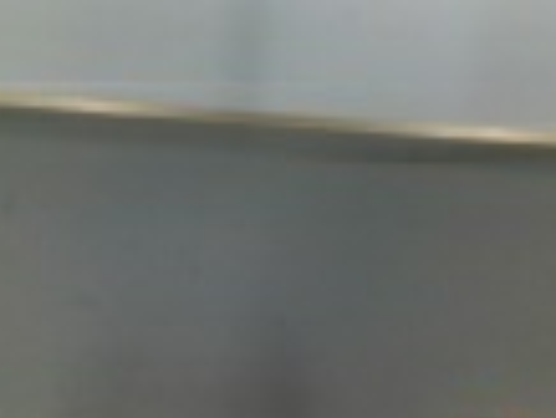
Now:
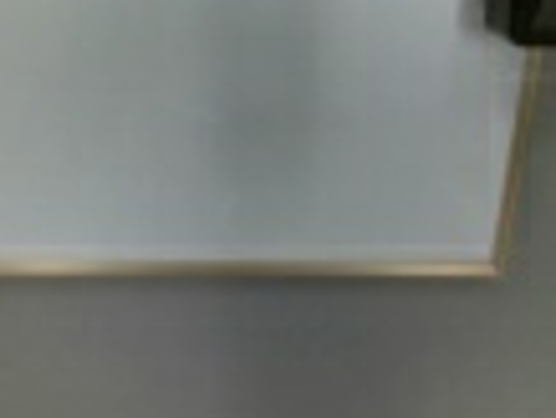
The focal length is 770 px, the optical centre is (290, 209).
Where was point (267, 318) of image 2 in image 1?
[487, 196]
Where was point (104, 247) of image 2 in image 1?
[347, 110]
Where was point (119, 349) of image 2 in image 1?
[338, 218]
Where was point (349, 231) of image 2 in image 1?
out of view
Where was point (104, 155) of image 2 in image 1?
[368, 14]
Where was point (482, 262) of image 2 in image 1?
out of view
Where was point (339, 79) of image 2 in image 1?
out of view
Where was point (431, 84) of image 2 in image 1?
out of view
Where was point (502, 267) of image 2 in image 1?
out of view
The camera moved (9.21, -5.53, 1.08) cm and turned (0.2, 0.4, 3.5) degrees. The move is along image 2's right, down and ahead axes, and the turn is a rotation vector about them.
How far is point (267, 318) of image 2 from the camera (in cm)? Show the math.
Match in image 1: (487, 196)
Lens distortion: small
With the camera's turn undone = (487, 196) rotated by (-0.2, -0.4, -3.5) degrees = (480, 187)
Parallax in x = 480 - 267 = 213 px
Pixels from centre = 480 - 290 = 190 px
Depth = (focal length × move right - pixels from centre × move ahead) / parallax = (770 × 9.21 - 190 × 1.08) / 213 = (7091.7 - 205.2) / 213 = 6886.5 / 213 = 32.3 cm
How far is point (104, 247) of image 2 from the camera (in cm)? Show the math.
Match in image 1: (347, 110)
Lens distortion: small
With the camera's turn undone = (347, 110) rotated by (-0.2, -0.4, -3.5) degrees = (336, 110)
Parallax in x = 336 - 104 = 232 px
Pixels from centre = 336 - 290 = 46 px
Depth = (focal length × move right - pixels from centre × move ahead) / parallax = (770 × 9.21 - 46 × 1.08) / 232 = (7091.7 - 49.68) / 232 = 7042.02 / 232 = 30.4 cm
